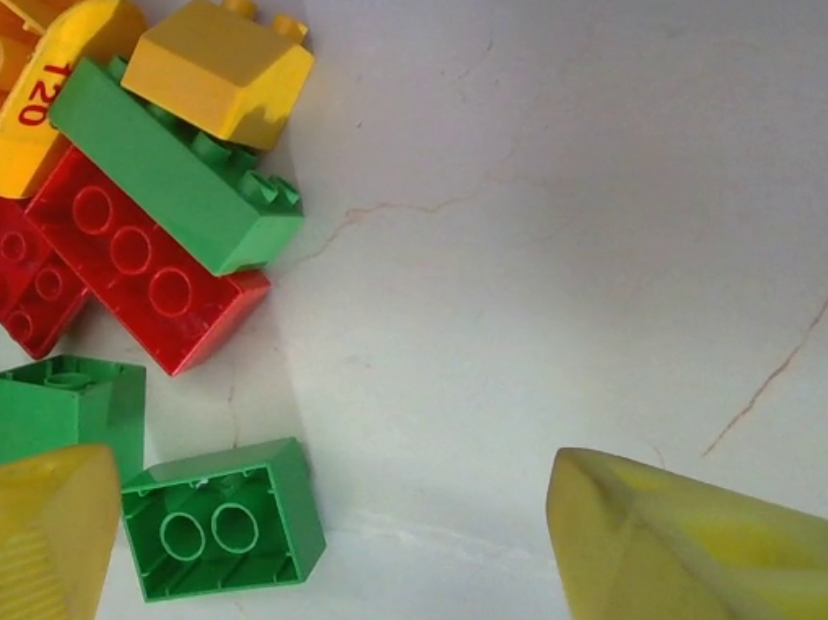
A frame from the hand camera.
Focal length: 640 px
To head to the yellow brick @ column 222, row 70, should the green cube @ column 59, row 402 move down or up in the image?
Up.
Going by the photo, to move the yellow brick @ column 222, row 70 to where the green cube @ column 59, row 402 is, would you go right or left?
Left.
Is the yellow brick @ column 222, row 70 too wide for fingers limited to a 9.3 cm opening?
No.
